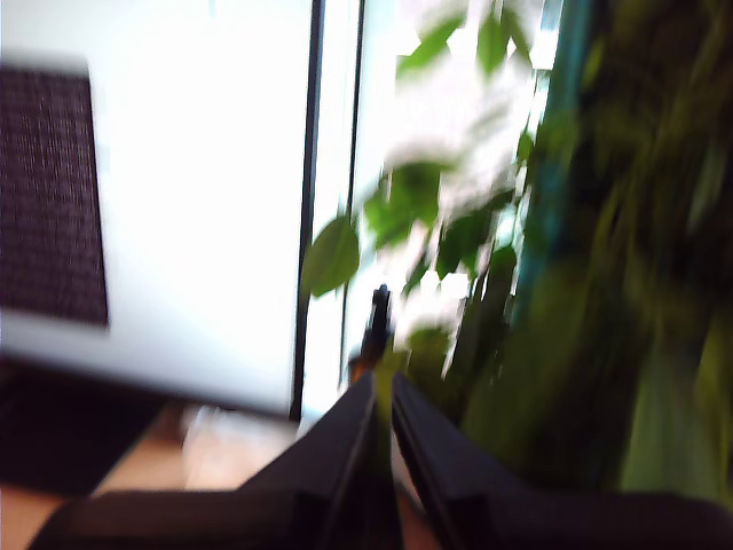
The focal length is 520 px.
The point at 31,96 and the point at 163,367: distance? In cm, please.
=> 21.3
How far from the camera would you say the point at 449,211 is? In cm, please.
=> 44.3
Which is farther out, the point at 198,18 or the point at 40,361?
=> point at 40,361
